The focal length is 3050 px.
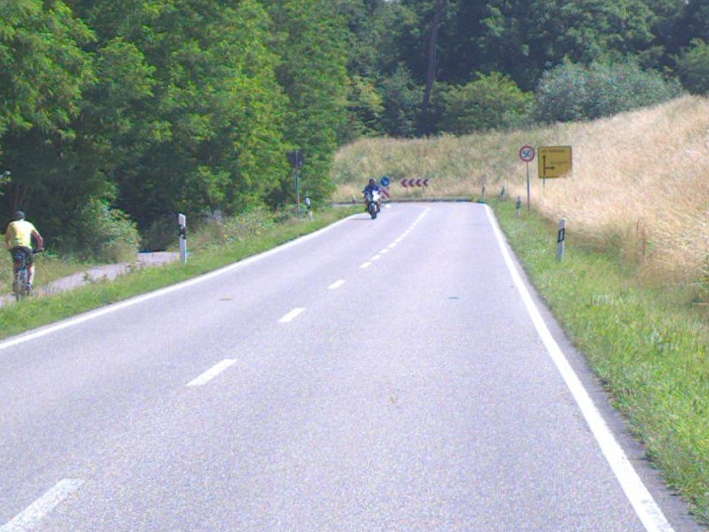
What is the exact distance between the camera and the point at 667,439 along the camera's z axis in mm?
18479

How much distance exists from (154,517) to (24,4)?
132 feet

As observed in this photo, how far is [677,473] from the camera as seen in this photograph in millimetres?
16616

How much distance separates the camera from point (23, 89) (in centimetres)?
5890

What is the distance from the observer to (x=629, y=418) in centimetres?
2055

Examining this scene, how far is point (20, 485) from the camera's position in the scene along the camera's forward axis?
16.1 meters

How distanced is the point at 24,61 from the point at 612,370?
38.5 metres

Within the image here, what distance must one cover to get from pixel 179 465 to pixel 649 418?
14.5ft

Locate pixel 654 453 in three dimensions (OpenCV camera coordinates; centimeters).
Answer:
(176, 109, 1786)

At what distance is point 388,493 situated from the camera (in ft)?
51.1

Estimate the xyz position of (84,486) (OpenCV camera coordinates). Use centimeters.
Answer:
(-142, 115, 1603)

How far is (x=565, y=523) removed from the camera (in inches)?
561

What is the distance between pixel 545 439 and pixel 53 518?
4.98m

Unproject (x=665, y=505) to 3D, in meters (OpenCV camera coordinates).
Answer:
(1.53, 1.17, 15.00)

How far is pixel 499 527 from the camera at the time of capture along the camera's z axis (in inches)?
556

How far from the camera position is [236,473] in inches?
658
